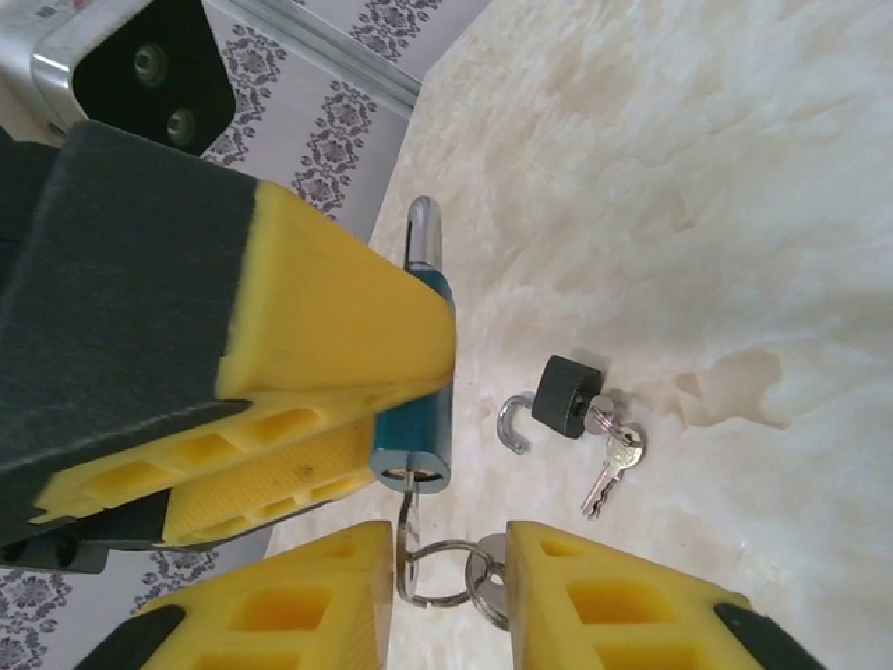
### Compared with the teal padlock located at <416, 411>, does the small black padlock located at <565, 395> need the focus ring turned more toward infinity?
[A] no [B] yes
[B] yes

### Is it accurate to tell a viewer of this photo that the silver key located at <408, 521> sits on the left side of the small black padlock located at <565, 395>?
[A] no [B] yes
[B] yes

### Suppose scene points in front of the lens get negative z values. Which object's z is the maximum of the two, the teal padlock located at <416, 411> or the small black padlock located at <565, 395>?
[A] the teal padlock [B] the small black padlock
[A] the teal padlock

### In a swap of the small black padlock located at <565, 395> and the teal padlock located at <416, 411>, is the teal padlock located at <416, 411>'s trip across the image toward the left or right?
[A] left [B] right
[B] right

### Suppose the gripper picks items starting from the bottom of the frame and working up. Which of the silver key located at <408, 521> or the teal padlock located at <416, 411> does it pick second?
[A] the teal padlock [B] the silver key
[A] the teal padlock

